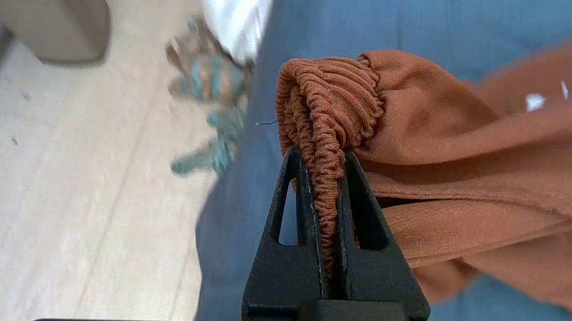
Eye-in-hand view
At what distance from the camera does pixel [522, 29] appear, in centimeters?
35.2 centimeters
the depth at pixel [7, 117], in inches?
31.3 inches
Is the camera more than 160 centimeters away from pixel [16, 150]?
No
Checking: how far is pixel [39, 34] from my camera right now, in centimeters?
76.9 centimeters
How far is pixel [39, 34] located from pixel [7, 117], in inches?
9.0 inches
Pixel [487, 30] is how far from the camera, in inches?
13.6 inches
